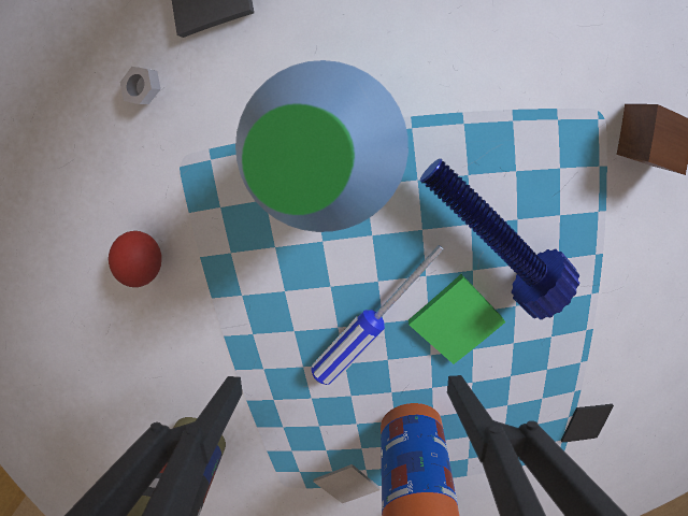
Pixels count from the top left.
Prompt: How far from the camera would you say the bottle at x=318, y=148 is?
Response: It's roughly 97 mm from the lens.

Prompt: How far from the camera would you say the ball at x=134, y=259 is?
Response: It's roughly 245 mm from the lens.

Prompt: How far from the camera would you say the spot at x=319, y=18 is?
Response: It's roughly 218 mm from the lens.

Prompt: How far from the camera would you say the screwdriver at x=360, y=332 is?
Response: It's roughly 271 mm from the lens.

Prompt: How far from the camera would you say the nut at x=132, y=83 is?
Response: It's roughly 232 mm from the lens.

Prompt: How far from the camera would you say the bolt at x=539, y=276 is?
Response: It's roughly 234 mm from the lens.

